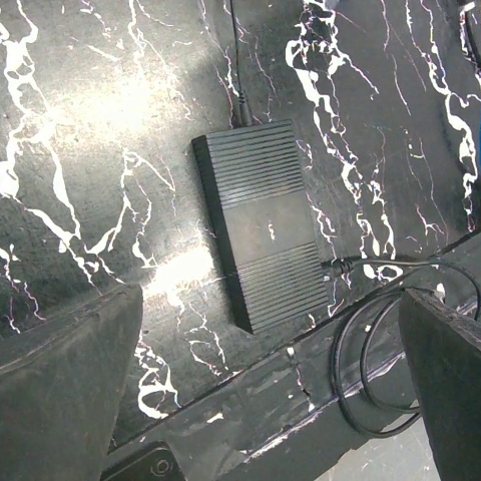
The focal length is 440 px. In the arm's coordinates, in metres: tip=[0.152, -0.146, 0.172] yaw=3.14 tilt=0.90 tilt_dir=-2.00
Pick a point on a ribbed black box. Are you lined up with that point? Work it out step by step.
Ribbed black box: at (250, 165)
Spot straight below the gripper: (160, 253)
Gap right in the picture ≈ 0.056 m
Gap up in the picture ≈ 0.059 m
Picture right, in the arm's axes = (cos(yaw), sin(yaw)) = (cos(3.14), sin(3.14)) = (-1.000, 0.002)
Picture up, in the arm's axes = (-sin(yaw), cos(yaw)) = (-0.002, -1.000)
Move = gap right × picture right + gap up × picture up = 0.056 × (-1.000, 0.002) + 0.059 × (-0.002, -1.000) = (-0.056, -0.059) m
New position = tip + move = (0.152, -0.146) + (-0.056, -0.059) = (0.096, -0.205) m
Length of the move = √((-0.056)² + (-0.059)²) = 0.081 m
Lined up (within 0.02 m)? 0.081 ≥ 0.02, so no
